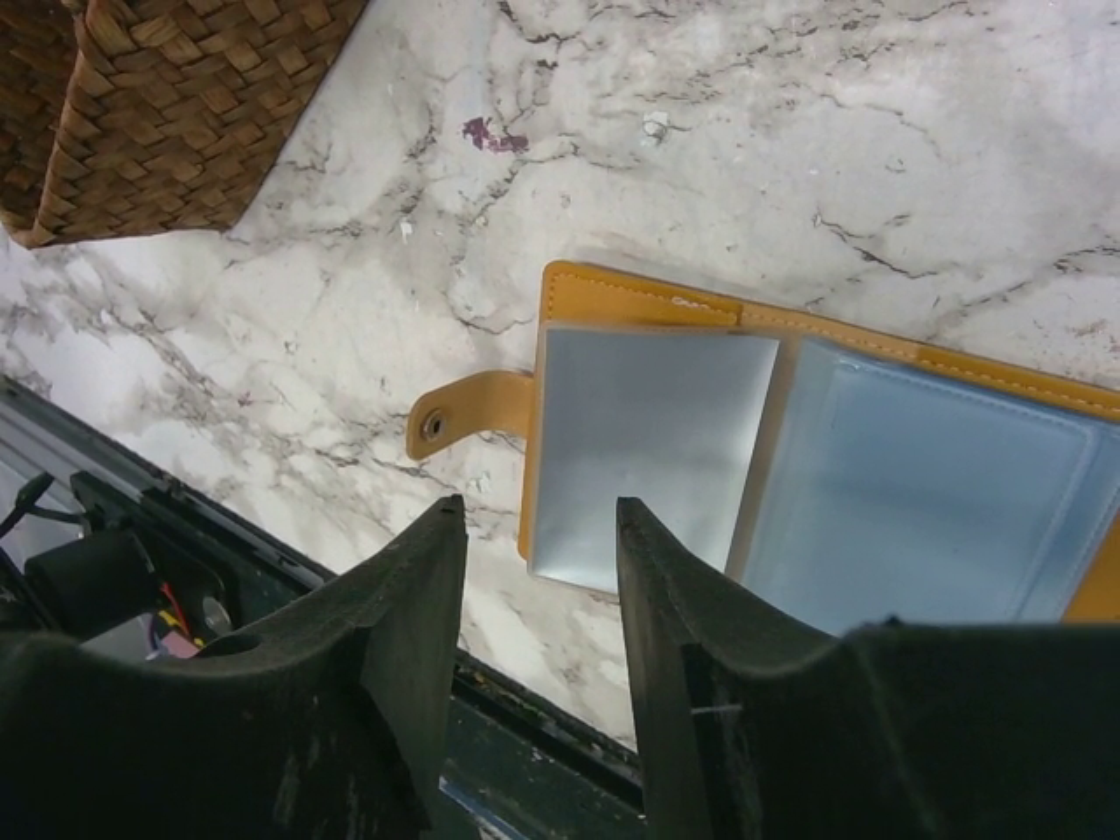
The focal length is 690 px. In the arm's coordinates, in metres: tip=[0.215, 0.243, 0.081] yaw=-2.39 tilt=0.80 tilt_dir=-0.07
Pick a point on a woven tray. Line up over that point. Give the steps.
Woven tray: pixel (149, 112)
Spot straight below the gripper: (643, 452)
Error right in the image ≈ -0.152 m
Error up in the image ≈ 0.094 m
Image right, in the arm's axes = (cos(yaw), sin(yaw)) = (cos(-2.39), sin(-2.39)) = (-0.731, -0.683)
Image up, in the arm's axes = (-sin(yaw), cos(yaw)) = (0.683, -0.731)
Move = error right * image right + error up * image up = -0.152 * (-0.731, -0.683) + 0.094 * (0.683, -0.731) = (0.175, 0.035) m
New position = tip + move = (0.215, 0.243) + (0.175, 0.035) = (0.390, 0.278) m
Length of the move = sqrt(0.175^2 + 0.035^2) = 0.178 m
Already lined up (within 0.02 m)? 0.178 >= 0.02, so no
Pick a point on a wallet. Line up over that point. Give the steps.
Wallet: pixel (861, 473)
Spot straight below the gripper: (643, 452)
Error right in the image ≈ 0.053 m
Error up in the image ≈ 0.001 m
Image right, in the arm's axes = (cos(yaw), sin(yaw)) = (cos(-2.39), sin(-2.39)) = (-0.731, -0.683)
Image up, in the arm's axes = (-sin(yaw), cos(yaw)) = (0.683, -0.731)
Move = error right * image right + error up * image up = 0.053 * (-0.731, -0.683) + 0.001 * (0.683, -0.731) = (-0.038, -0.037) m
New position = tip + move = (0.215, 0.243) + (-0.038, -0.037) = (0.177, 0.206) m
Length of the move = sqrt((-0.038)^2 + (-0.037)^2) = 0.053 m
Already lined up (within 0.02 m)? 0.053 >= 0.02, so no
